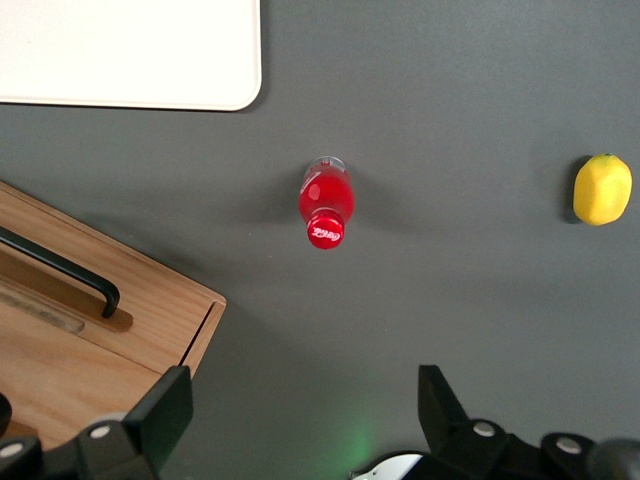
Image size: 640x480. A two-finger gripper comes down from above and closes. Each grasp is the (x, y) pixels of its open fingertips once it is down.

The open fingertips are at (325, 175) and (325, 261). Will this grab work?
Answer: Yes

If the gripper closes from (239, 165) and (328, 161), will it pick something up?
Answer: No

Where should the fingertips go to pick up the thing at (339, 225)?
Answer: [[288, 218], [361, 210]]

